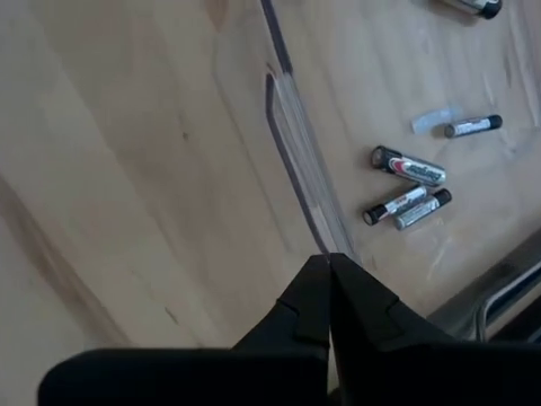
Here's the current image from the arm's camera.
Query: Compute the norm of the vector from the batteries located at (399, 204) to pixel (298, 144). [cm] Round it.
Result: 8 cm
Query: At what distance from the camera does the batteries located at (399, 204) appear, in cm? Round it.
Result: 23 cm
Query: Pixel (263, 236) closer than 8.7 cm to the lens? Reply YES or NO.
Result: NO
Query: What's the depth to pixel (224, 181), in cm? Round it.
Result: 19 cm
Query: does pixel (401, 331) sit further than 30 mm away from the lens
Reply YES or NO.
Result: YES
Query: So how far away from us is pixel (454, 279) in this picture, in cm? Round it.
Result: 25 cm
